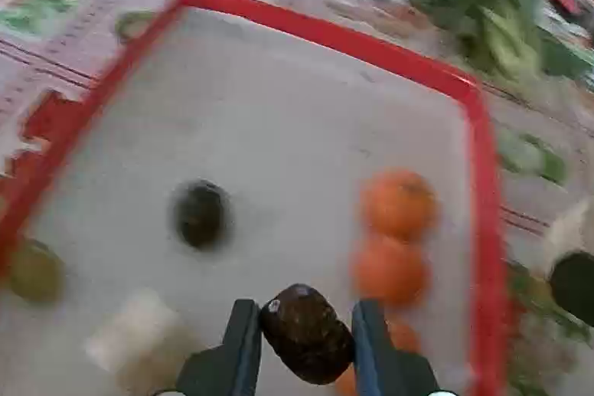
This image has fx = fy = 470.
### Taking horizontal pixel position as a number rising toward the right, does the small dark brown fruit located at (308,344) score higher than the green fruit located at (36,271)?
yes

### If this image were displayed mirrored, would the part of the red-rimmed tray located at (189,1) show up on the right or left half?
right

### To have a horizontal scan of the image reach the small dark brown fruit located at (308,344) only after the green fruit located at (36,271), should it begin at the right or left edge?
left

